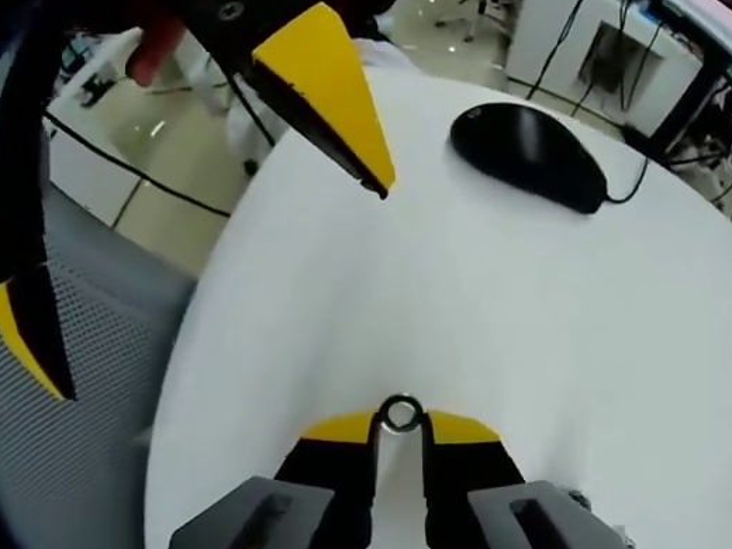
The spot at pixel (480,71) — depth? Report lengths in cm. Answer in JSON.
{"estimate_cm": 137.3}

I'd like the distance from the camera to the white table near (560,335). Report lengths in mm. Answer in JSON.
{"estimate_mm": 132}

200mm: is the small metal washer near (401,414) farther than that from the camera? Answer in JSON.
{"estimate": false}

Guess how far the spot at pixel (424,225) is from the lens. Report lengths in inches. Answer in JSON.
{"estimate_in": 6.4}

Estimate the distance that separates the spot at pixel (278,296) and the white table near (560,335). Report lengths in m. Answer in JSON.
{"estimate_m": 0.154}

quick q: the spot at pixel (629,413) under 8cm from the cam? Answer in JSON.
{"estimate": false}

